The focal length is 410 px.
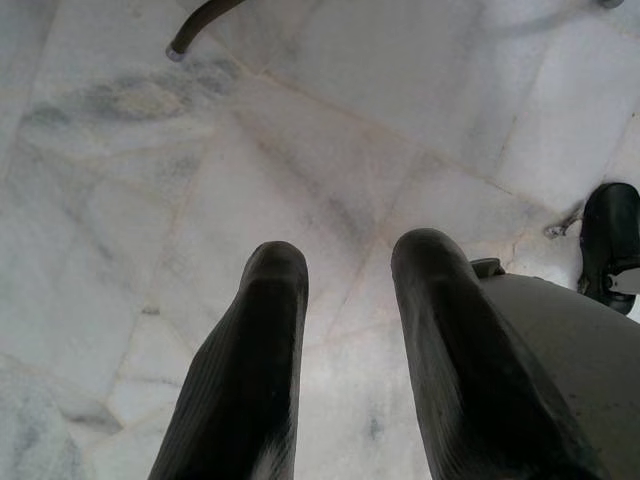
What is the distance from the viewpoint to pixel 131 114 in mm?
649

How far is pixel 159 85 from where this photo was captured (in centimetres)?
63.8

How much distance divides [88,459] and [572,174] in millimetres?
922

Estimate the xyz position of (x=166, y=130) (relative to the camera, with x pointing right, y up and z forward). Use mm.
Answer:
(-246, 170, 643)

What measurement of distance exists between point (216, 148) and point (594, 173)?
55.5 cm

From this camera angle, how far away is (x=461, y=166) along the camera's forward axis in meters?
0.593

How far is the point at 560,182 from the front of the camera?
22.89 inches

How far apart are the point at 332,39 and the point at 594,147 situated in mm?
405

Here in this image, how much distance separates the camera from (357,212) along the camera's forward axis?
61.6 centimetres

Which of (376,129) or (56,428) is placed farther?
(56,428)

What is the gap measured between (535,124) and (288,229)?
389 millimetres

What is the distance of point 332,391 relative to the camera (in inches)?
25.58

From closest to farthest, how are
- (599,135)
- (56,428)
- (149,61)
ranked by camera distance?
1. (599,135)
2. (149,61)
3. (56,428)

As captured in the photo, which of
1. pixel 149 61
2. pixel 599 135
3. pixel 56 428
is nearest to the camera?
pixel 599 135

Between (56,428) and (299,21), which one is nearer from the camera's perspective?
(299,21)

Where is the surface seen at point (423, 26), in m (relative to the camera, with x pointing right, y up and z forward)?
(0.145, 0.303, 0.582)

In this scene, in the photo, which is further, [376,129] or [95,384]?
[95,384]

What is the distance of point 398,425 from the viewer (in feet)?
2.121

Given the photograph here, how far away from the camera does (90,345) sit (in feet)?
2.274

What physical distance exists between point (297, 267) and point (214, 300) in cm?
60.1

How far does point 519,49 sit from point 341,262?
1.296 feet

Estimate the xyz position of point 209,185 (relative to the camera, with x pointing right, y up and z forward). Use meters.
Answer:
(-0.177, 0.082, 0.638)

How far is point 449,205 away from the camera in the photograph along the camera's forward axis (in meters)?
0.600
